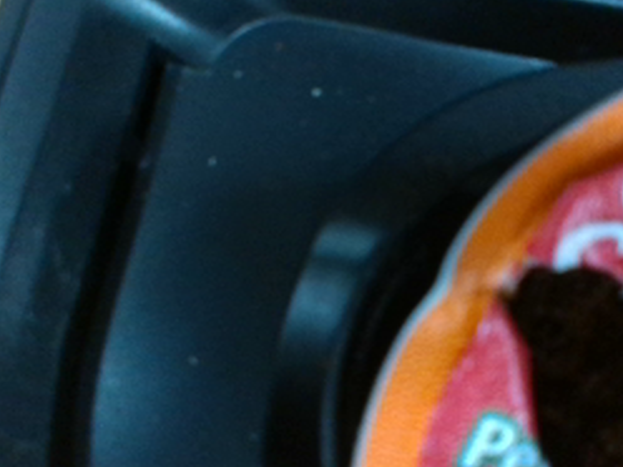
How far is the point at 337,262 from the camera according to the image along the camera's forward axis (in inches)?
2.39

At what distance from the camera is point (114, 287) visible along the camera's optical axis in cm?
7.1

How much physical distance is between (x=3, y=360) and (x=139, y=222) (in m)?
0.02

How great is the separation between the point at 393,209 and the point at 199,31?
2.7 centimetres

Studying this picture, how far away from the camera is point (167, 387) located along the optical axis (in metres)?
0.07

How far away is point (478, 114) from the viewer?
6.2 cm

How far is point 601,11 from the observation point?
0.209ft

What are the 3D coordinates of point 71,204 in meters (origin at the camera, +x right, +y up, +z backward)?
(-0.020, 0.002, -0.067)

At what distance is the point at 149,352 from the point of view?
0.228ft

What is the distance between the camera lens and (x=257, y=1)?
73 millimetres

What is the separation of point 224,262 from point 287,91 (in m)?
0.02

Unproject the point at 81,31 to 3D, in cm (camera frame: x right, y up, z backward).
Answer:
(-1.9, 1.7, -6.6)

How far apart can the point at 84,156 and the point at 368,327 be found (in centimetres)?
2.8

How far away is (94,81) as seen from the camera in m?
0.07

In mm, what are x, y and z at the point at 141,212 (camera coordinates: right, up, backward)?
(-16, 2, -72)

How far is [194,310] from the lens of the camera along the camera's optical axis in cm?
7.0

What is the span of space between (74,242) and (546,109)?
0.04m

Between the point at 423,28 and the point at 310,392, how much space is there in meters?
0.04
